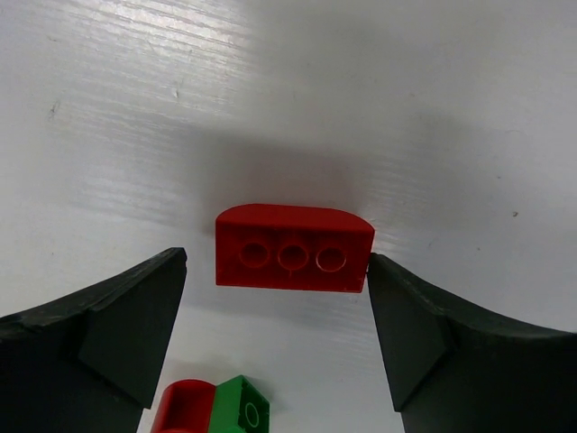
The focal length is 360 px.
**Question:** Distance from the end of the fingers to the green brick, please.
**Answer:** 4.0 inches

